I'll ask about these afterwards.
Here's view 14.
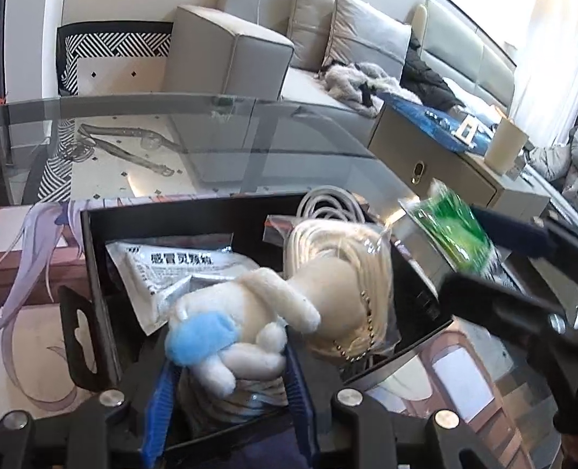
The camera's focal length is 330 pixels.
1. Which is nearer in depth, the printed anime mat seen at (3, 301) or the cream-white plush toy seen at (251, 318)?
the cream-white plush toy
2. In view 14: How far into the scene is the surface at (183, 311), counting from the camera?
4.3 in
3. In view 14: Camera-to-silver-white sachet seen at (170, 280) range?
5.4 in
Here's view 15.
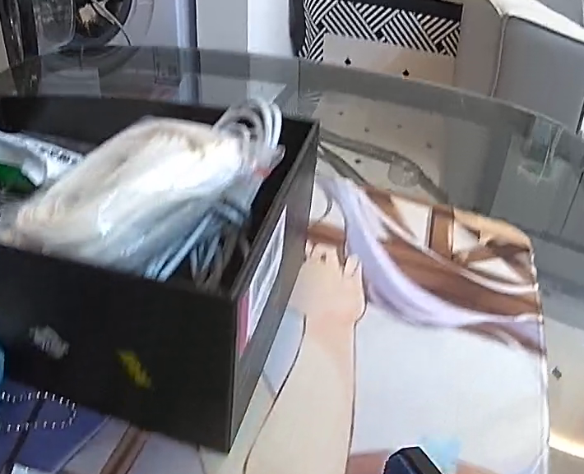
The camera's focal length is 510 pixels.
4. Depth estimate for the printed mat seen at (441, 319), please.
9.0 in
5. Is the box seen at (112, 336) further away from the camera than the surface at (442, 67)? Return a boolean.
false
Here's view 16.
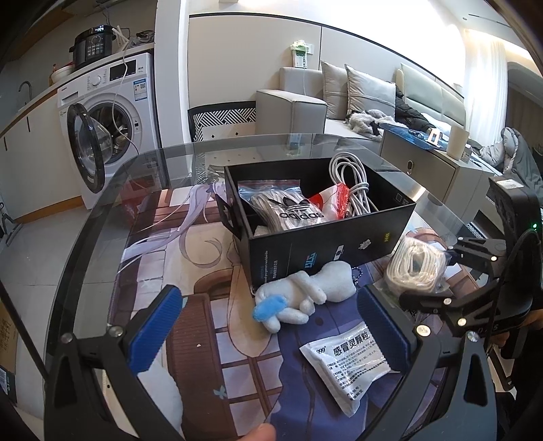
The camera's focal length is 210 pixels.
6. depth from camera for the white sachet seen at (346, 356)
5.1 in
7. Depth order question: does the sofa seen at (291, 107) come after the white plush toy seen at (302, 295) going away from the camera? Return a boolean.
true
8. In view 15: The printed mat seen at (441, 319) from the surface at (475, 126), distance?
14.5 in
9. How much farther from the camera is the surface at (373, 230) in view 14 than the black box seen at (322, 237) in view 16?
1.4 in
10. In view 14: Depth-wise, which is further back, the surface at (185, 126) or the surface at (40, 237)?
the surface at (185, 126)
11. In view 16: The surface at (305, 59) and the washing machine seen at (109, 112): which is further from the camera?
the surface at (305, 59)
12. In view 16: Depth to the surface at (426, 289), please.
5.7 in
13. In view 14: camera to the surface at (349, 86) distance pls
42.8 in
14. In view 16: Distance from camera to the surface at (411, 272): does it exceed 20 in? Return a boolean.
false
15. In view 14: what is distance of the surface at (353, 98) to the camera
43.4 in
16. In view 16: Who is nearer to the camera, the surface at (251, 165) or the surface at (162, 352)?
the surface at (162, 352)
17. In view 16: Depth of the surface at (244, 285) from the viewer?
7.5 in
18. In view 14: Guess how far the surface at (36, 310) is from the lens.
6.2 in
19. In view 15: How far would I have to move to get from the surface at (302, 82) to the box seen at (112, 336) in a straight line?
18.5 in
